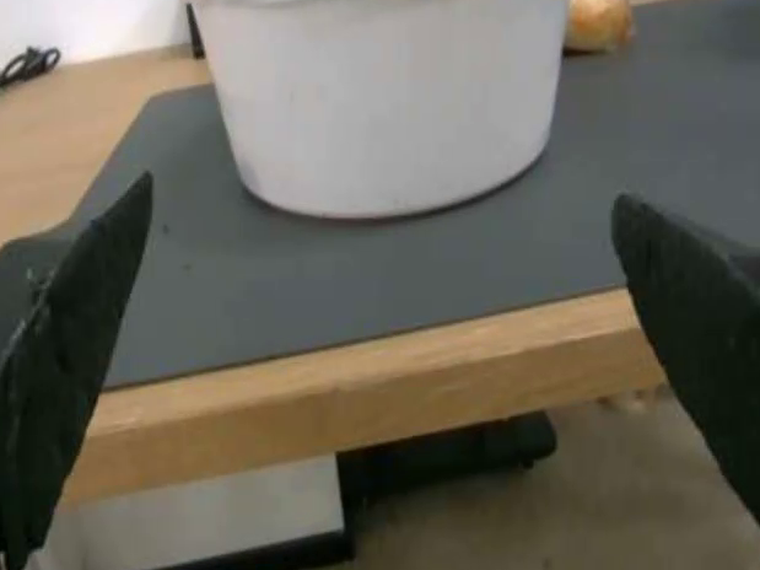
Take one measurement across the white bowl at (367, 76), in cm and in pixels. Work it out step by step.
True size: about 18.0 cm
Edge pixels: (219, 100), (561, 45)
Size in pixels = sqrt((561 - 219)^2 + (100 - 45)^2) = 346 px
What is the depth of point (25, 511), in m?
0.082
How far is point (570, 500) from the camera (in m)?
1.163
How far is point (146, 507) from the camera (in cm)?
108.2
